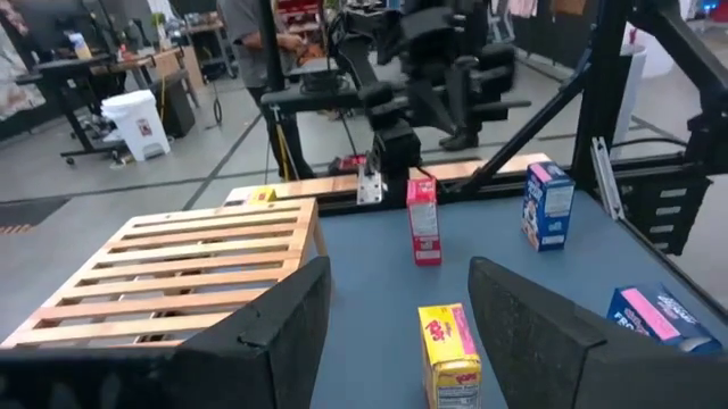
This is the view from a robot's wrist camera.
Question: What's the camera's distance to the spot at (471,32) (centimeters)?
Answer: 41.2 centimeters

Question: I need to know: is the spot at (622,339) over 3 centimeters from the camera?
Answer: yes

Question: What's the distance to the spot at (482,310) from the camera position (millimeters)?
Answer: 94 millimeters

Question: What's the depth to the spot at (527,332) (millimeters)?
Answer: 74 millimeters

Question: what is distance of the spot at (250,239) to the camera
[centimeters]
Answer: 41.8 centimeters

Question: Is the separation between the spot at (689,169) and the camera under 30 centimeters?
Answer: no

